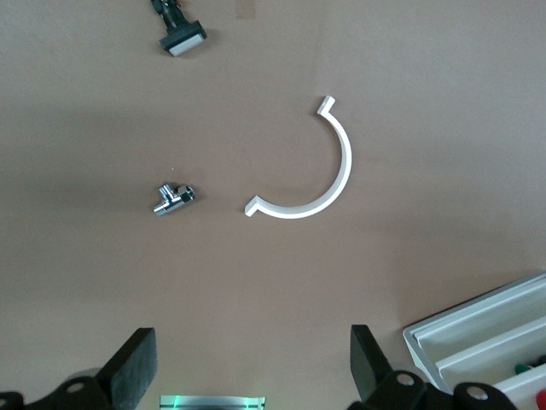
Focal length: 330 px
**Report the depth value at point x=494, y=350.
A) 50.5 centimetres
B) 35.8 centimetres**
A) 50.5 centimetres

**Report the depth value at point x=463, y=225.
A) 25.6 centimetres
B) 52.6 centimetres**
B) 52.6 centimetres

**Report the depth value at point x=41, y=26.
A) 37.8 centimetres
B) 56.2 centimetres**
A) 37.8 centimetres

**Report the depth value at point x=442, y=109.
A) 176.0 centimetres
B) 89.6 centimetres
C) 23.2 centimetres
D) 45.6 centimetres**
D) 45.6 centimetres

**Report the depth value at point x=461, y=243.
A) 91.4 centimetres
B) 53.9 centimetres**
B) 53.9 centimetres

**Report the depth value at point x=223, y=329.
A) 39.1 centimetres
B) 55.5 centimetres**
B) 55.5 centimetres

